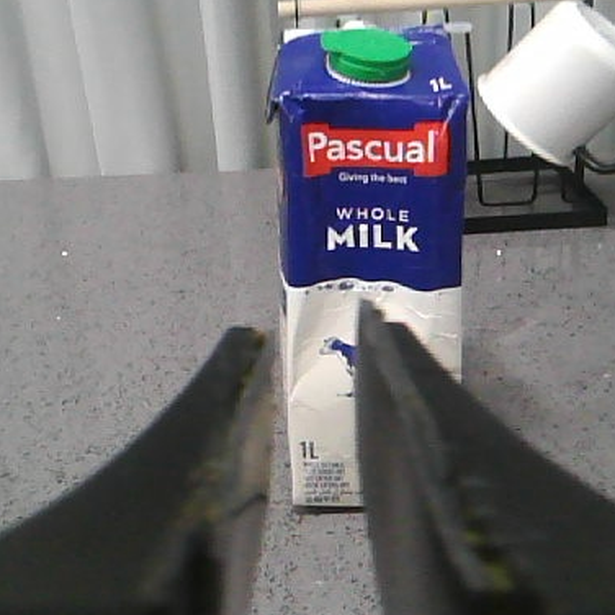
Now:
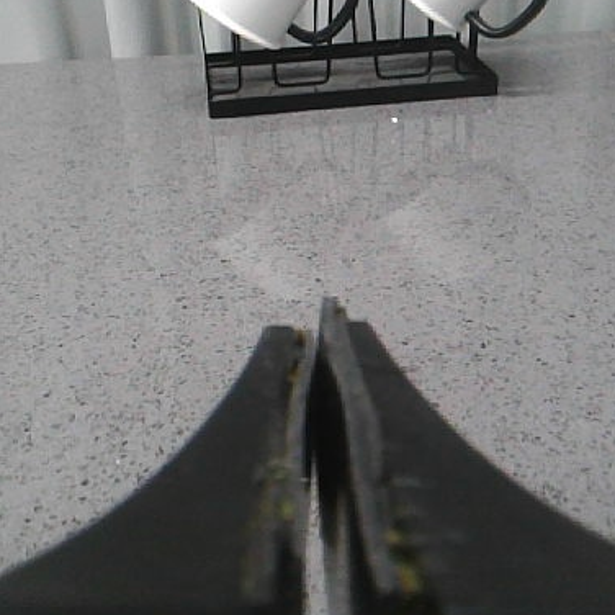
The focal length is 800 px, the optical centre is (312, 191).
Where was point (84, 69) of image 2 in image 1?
[193, 183]
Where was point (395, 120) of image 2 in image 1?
[499, 253]
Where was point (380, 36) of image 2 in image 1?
[482, 155]
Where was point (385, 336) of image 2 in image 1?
hidden
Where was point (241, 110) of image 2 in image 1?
hidden
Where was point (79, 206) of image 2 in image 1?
[190, 345]
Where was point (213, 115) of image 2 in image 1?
hidden
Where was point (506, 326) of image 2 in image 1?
out of view
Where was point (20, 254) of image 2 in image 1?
[135, 398]
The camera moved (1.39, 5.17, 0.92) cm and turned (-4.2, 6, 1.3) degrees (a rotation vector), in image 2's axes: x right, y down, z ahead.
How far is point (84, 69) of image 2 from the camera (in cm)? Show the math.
In image 1: (193, 183)
Lens distortion: small
With the camera's turn undone = (193, 183) rotated by (4.2, -6, -1.3) degrees = (104, 127)
Shift in y = 127 - 69 = 58 px
Pixels from centre = 127 - 191 = -64 px
Depth = (focal length * move down - pixels from centre * move ahead) / shift = (800 * 5.17 - (-64) * 0.92) / 58 = (4136 - (-58.88)) / 58 = 4194.88 / 58 = 72.3 cm
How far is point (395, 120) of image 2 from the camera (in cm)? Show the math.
In image 1: (499, 253)
Lens distortion: small
With the camera's turn undone = (499, 253) rotated by (4.2, -6, -1.3) degrees = (413, 190)
Shift in y = 190 - 120 = 70 px
Pixels from centre = 190 - 191 = -1 px
Depth = (focal length * move down - pixels from centre * move ahead) / shift = (800 * 5.17 - (-1) * 0.92) / 70 = (4136 - (-0.92)) / 70 = 4136.92 / 70 = 59.1 cm
